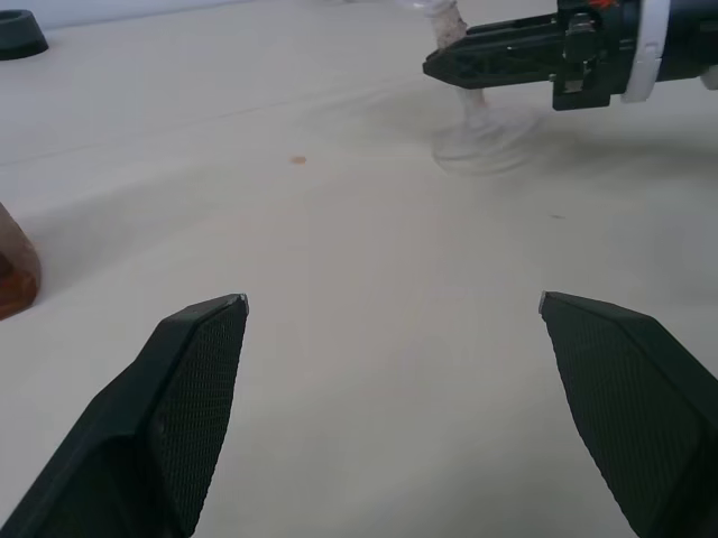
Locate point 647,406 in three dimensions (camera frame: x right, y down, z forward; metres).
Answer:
(0.044, 0.021, 0.067)

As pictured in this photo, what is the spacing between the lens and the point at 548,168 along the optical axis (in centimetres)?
27.0

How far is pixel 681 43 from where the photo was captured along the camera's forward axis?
20.8 cm

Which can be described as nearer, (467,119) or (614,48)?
(614,48)

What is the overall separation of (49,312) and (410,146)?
22.7cm

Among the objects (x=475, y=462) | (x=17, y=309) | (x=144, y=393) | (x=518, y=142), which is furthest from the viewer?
(x=518, y=142)

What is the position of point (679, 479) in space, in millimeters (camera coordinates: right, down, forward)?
(44, 29, 61)

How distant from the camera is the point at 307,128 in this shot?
1.074ft

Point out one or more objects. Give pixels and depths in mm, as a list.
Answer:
- bottle (15, 276): 199 mm

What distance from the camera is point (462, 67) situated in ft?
0.793

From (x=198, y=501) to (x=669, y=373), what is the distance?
75mm

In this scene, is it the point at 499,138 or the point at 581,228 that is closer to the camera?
the point at 581,228

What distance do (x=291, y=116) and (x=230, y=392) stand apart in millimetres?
294

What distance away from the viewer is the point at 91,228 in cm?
25.0

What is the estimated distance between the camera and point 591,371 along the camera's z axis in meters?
0.082

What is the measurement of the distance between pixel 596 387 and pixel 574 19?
0.204m

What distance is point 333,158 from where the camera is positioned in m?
0.293

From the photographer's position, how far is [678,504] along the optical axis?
61 mm
